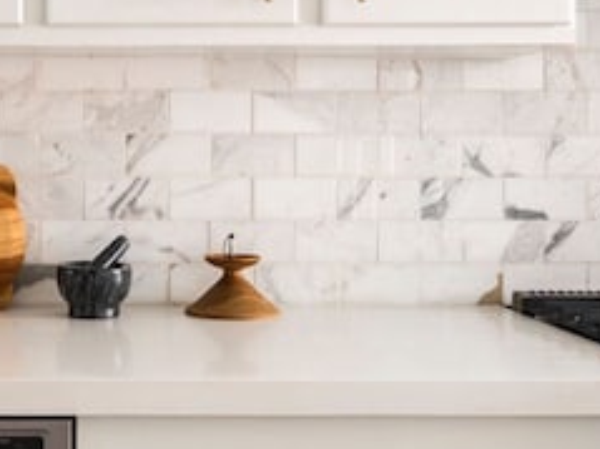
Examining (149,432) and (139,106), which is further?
(139,106)

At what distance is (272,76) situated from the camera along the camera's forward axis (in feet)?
7.60

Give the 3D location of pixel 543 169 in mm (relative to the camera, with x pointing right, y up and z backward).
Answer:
(444, 102, -2397)

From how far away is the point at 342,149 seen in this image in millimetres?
2338

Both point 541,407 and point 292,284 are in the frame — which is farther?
point 292,284

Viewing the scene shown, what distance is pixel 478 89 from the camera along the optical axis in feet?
7.81

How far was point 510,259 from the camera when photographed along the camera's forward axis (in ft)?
7.85

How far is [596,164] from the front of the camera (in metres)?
2.41

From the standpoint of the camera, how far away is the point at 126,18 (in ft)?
6.36

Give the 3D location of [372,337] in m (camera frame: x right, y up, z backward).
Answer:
(0.11, -0.18, -1.97)

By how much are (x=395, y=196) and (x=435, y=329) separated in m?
0.36

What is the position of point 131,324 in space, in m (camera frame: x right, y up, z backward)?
(-0.28, -0.17, -2.06)

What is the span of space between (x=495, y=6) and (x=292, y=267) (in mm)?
611

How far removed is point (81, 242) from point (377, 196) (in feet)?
1.82

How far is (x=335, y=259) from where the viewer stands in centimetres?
234

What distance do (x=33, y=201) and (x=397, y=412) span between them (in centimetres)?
93

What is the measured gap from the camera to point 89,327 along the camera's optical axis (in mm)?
2019

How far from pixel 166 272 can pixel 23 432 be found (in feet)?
2.55

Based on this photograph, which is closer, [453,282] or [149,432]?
[149,432]

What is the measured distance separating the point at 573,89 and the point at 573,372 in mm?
856

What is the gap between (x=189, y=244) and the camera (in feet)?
7.53
